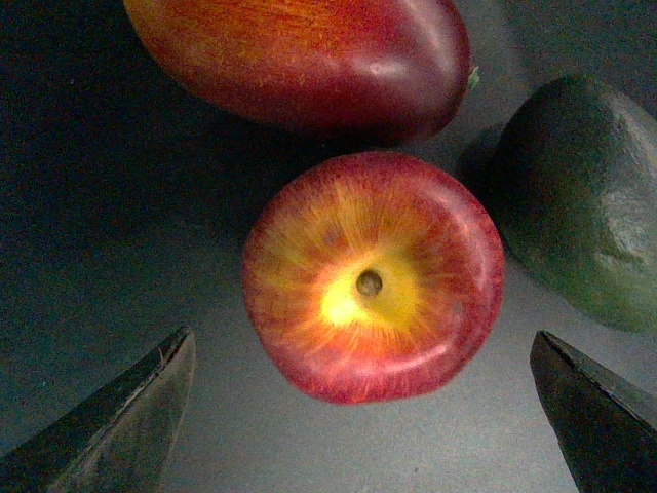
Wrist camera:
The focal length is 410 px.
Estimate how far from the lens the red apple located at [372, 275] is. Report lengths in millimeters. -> I'd say 100 mm.
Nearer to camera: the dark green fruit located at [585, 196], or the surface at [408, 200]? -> The surface at [408, 200] is closer to the camera.
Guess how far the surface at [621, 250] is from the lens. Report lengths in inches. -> Close to 4.6 in.
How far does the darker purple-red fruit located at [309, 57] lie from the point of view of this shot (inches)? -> The darker purple-red fruit located at [309, 57] sits about 3.9 in away.
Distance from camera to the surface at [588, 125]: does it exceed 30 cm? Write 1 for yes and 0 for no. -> 0
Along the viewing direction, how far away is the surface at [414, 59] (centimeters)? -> I'd estimate 10.5 cm.
